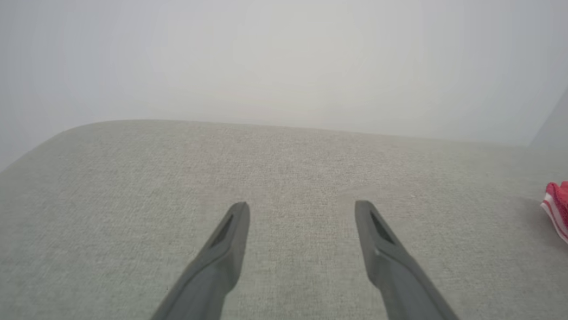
lens-to-surface at 190,244 distance:
21.2 cm
lens-to-surface at 318,33 distance:
51.0 cm
lens-to-surface at 117,89 distance:
57.9 cm
lens-to-surface at 544,60 distance:
52.1 cm
